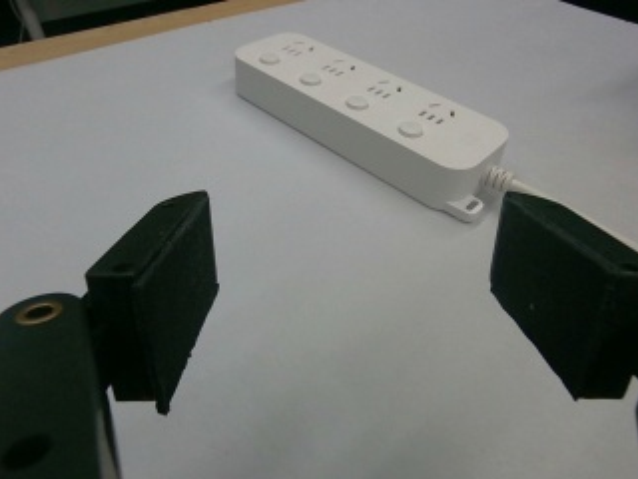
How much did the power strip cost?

Can't tell from the photo

Estimate, in the real 3D scene, the distance from the spot at <349, 106> to the spot at <553, 356>. No need to be exact.

8 inches.

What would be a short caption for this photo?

Open black gripper facing a white power strip

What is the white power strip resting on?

A pale tabletop

